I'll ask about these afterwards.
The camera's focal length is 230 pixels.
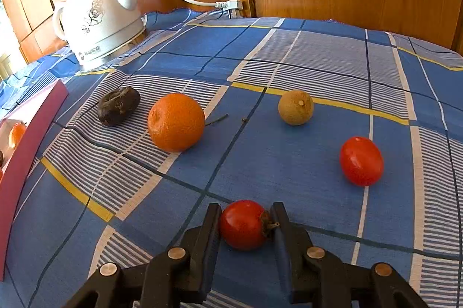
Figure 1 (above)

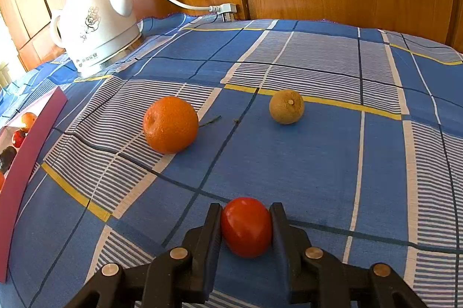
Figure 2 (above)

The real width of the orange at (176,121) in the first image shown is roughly 4.0 cm.
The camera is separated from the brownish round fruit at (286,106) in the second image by 15.7 cm.
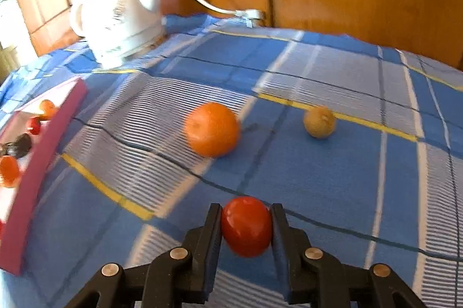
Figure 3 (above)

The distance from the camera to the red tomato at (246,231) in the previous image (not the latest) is 10.1 cm.
